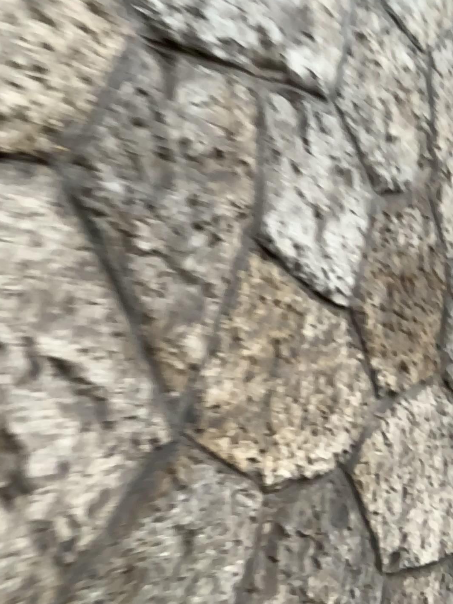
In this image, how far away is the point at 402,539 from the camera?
1422 millimetres

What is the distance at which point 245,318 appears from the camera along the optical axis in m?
1.02

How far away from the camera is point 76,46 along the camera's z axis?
2.56 ft

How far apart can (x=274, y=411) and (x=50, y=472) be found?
413 millimetres

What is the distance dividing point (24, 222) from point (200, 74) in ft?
1.17

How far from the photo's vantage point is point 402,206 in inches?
55.1

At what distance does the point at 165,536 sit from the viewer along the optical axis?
0.90 meters

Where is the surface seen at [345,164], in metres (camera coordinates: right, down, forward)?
(0.21, -0.25, 1.23)

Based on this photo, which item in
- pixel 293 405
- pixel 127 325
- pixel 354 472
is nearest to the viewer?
pixel 127 325

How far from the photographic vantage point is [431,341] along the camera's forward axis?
1493mm

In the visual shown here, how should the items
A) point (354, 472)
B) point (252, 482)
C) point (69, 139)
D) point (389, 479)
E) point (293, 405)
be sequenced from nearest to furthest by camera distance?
1. point (69, 139)
2. point (252, 482)
3. point (293, 405)
4. point (354, 472)
5. point (389, 479)

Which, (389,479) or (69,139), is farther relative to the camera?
(389,479)

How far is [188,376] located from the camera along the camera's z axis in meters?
0.93

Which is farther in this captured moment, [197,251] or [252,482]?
[252,482]

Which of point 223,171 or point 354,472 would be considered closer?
point 223,171

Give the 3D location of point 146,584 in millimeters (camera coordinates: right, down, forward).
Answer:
(-102, 359, 878)

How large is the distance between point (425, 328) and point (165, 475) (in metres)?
0.77

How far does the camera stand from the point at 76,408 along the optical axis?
0.79 metres

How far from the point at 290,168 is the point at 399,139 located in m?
0.38

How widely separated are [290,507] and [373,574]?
0.33 meters

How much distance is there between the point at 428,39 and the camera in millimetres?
1481

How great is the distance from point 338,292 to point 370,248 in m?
0.14

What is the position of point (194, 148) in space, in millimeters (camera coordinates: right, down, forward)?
(-44, -208, 930)
